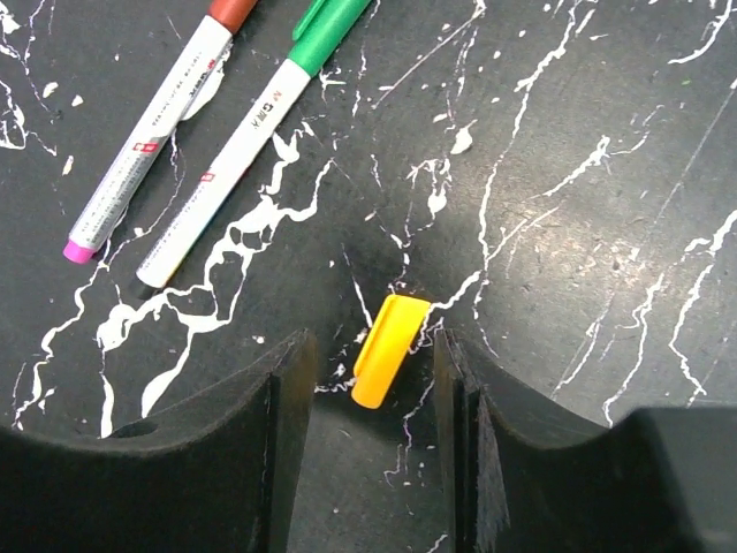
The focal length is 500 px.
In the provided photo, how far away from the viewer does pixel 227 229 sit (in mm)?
186

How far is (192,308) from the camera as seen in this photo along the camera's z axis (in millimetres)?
190

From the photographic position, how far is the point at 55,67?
0.192 m

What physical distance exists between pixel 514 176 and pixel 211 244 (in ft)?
0.364

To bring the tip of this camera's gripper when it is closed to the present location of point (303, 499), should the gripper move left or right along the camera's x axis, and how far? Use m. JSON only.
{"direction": "left", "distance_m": 0.026}

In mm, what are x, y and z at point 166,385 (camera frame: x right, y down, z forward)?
(-77, 42, 195)

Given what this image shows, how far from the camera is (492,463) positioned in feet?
0.261

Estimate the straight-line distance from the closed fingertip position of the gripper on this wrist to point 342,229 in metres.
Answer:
0.047

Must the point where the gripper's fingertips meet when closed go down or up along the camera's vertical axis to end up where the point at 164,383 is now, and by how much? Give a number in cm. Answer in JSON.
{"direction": "down", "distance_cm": 2.2}

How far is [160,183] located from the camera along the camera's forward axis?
0.189 metres

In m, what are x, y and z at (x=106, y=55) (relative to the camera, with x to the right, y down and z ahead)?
(-0.096, -0.081, 0.188)

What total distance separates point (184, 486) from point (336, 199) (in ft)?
0.415

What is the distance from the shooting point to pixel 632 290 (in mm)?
162

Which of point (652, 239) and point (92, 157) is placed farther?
point (92, 157)

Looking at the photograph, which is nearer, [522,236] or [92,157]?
[522,236]

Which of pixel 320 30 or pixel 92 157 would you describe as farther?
pixel 92 157

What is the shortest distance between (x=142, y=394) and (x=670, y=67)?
0.221 m

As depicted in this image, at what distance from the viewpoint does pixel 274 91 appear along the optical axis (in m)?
0.168

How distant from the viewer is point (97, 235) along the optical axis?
0.610 ft

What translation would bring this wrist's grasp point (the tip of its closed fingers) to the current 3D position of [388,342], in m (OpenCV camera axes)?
(0.005, 0.004, 0.020)

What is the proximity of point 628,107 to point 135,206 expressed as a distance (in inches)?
6.98

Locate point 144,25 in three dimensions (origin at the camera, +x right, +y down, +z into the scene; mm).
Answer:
(-80, -90, 185)

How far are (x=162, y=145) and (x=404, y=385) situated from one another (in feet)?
0.399

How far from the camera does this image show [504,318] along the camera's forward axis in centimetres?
17.1

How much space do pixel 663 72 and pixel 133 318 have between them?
207mm
